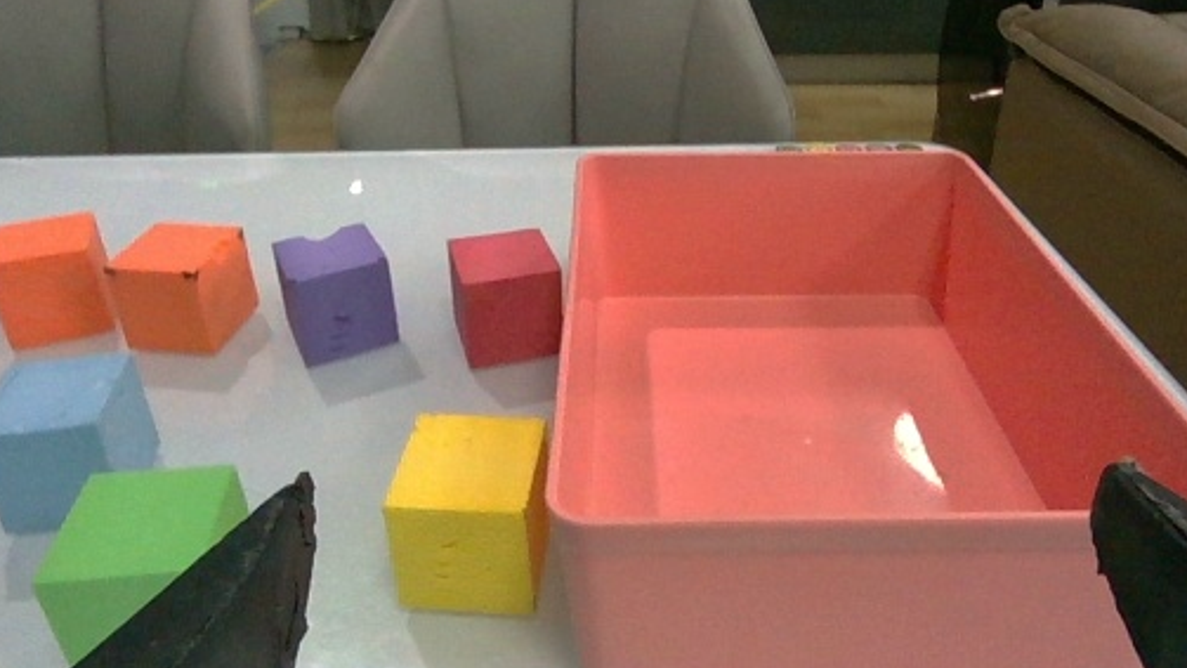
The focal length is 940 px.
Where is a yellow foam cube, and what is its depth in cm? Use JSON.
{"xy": [463, 508], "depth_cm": 37.8}
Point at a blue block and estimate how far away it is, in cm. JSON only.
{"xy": [71, 416], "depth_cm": 43.4}
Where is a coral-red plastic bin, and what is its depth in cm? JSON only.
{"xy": [848, 402], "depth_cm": 53.6}
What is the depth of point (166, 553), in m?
0.36
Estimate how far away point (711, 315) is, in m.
0.62
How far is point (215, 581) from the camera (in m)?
0.08
